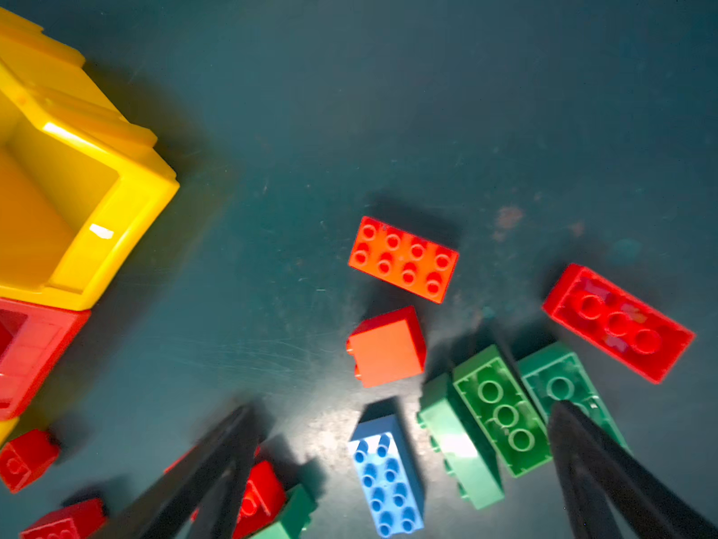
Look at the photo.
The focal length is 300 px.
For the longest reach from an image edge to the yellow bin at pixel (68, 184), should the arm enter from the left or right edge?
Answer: right
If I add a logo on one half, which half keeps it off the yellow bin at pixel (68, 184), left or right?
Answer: right
